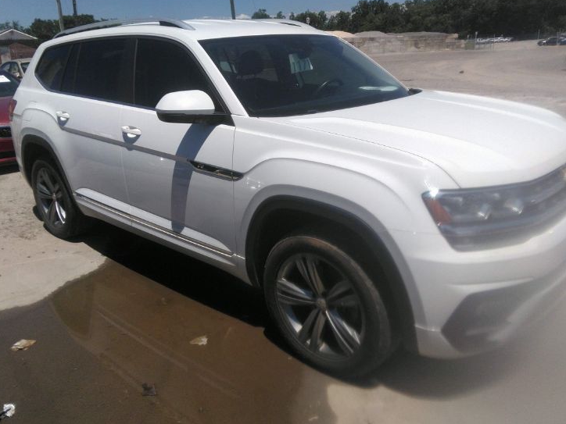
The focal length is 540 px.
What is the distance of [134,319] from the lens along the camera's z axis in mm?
3758

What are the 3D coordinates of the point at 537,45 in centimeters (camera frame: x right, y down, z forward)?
(3007, -1968, 6421)

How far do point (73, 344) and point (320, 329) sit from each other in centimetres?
165

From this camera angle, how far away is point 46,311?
396cm

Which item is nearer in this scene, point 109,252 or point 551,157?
point 551,157

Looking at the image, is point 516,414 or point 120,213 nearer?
point 516,414

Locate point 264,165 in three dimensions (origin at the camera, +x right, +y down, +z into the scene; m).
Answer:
(-0.10, -0.25, 2.90)

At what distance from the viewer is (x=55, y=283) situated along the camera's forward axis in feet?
14.5

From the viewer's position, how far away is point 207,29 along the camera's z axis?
370cm

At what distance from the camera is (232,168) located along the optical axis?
121 inches

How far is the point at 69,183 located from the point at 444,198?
3375 mm

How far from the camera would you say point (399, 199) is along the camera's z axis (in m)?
2.40

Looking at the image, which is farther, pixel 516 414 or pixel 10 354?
pixel 10 354

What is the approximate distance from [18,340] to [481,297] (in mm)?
2930

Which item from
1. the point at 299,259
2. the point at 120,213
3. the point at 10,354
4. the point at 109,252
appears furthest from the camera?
the point at 109,252

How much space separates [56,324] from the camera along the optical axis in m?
3.77

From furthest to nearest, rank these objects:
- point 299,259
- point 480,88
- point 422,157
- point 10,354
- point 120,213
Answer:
point 480,88 > point 120,213 > point 10,354 > point 299,259 > point 422,157

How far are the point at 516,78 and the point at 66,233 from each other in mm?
18157

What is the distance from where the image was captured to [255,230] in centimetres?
303

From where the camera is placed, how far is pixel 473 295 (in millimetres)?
2311

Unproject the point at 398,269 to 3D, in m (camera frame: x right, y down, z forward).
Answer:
(0.51, 0.26, 2.42)

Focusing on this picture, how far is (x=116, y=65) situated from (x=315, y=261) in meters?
2.32

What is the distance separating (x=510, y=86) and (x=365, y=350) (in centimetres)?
1538
